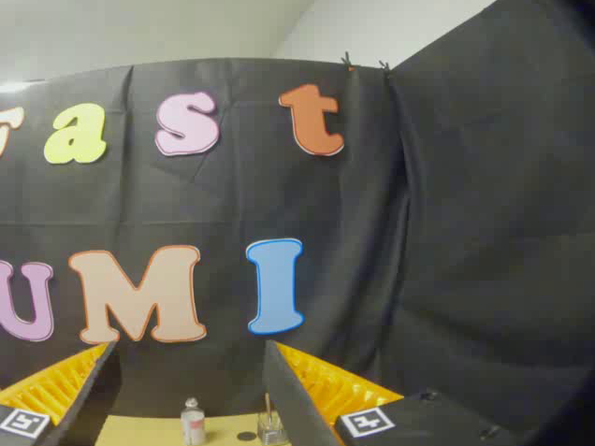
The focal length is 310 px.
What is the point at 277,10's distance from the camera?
1.79m

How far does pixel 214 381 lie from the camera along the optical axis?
0.77m

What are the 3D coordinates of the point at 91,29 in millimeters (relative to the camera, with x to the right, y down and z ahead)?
(-1324, -1656, 1366)

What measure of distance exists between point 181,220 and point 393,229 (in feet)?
2.23

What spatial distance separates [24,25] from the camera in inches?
38.15

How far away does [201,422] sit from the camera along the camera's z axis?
583 millimetres

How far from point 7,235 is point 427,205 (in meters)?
1.32

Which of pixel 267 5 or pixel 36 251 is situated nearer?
pixel 36 251

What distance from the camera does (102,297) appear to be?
680 mm

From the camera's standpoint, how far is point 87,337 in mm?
648

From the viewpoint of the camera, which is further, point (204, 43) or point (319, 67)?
point (204, 43)

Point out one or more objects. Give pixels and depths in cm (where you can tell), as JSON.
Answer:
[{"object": "small bottle", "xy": [193, 425], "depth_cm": 56.4}, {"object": "small glass jar", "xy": [271, 431]}]

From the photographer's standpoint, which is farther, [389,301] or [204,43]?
[204,43]

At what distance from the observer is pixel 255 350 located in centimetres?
81.6

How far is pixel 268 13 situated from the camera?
180.7 centimetres

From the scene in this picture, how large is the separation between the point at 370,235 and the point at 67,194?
3.072 feet

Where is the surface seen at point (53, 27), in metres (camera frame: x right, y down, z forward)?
(-1.529, -1.641, 1.151)

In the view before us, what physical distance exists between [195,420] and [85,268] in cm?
56.7
